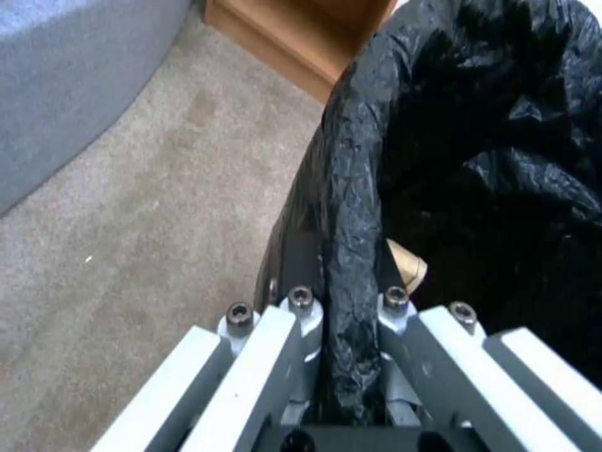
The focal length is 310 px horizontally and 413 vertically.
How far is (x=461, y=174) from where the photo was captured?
7.90 inches

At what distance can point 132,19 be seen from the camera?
1.506 feet

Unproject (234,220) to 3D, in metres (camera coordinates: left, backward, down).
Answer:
(0.116, -0.530, -0.006)

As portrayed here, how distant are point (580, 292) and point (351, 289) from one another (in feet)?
0.653

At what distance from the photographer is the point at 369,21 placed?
85.3cm

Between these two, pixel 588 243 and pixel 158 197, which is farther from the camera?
pixel 158 197

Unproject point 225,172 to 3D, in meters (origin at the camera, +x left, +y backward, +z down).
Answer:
(0.141, -0.572, -0.074)

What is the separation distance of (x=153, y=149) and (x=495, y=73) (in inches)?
20.10

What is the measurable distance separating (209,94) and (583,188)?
62.6 centimetres

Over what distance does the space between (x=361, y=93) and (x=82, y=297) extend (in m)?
0.406

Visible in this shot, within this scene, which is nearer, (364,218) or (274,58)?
(364,218)

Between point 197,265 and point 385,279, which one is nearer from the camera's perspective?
point 385,279

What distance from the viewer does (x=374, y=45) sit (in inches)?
4.89

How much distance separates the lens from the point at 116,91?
0.487 metres

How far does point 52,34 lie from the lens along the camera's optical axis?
335mm

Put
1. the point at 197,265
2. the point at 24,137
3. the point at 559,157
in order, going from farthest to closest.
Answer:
the point at 197,265
the point at 24,137
the point at 559,157

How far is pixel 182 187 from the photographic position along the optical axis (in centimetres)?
51.6

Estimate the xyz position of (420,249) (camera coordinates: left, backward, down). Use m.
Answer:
(-0.091, -0.234, 0.014)

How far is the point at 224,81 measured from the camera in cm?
69.5

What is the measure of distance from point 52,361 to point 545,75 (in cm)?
47.1

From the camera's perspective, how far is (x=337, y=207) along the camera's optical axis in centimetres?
9.5

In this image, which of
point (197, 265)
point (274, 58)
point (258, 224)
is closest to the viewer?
point (197, 265)

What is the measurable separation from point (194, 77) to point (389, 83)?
0.630 m
